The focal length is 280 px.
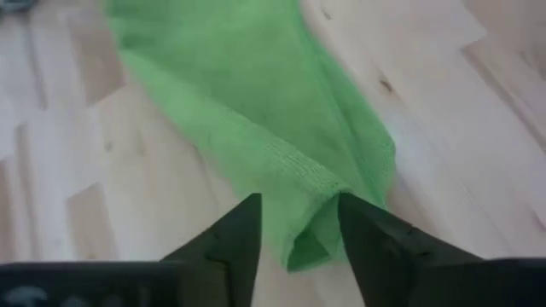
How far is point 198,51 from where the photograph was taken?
9.00 inches

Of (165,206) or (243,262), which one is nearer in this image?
(243,262)

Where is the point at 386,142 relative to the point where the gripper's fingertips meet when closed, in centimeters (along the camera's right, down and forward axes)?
(6.2, -2.6, 6.8)

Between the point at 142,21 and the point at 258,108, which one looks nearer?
the point at 258,108

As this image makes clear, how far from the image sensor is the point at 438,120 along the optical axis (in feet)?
0.585

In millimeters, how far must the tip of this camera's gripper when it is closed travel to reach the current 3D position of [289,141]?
85

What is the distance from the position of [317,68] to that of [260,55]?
0.154ft

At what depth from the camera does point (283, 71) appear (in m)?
0.204

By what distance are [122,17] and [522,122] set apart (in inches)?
13.01

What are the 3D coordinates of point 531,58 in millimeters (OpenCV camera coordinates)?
(162, -61, 173)

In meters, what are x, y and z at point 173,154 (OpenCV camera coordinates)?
(-0.081, 0.000, 0.223)

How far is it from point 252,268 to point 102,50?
0.282m

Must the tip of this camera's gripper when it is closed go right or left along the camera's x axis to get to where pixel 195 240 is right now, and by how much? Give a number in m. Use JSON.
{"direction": "left", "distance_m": 0.030}

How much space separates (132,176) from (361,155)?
7.17 inches

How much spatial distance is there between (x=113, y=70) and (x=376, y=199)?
0.846 feet

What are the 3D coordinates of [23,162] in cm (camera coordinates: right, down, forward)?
(-24.2, 0.7, 26.4)

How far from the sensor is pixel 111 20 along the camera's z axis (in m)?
0.266

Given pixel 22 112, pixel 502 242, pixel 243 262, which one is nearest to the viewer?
pixel 243 262

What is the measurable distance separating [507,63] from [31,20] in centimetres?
45.2

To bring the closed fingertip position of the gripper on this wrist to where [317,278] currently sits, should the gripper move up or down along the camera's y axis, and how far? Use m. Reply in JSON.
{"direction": "down", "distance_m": 0.061}

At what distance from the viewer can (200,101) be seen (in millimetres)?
201

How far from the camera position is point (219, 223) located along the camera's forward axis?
0.252ft

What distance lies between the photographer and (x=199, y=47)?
0.229 m

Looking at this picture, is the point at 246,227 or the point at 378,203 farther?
the point at 378,203

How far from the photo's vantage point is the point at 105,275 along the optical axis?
1.36 inches

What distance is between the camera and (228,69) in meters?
0.217

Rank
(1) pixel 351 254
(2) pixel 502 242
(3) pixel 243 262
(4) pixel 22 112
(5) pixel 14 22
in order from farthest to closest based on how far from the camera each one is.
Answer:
(5) pixel 14 22, (4) pixel 22 112, (2) pixel 502 242, (1) pixel 351 254, (3) pixel 243 262
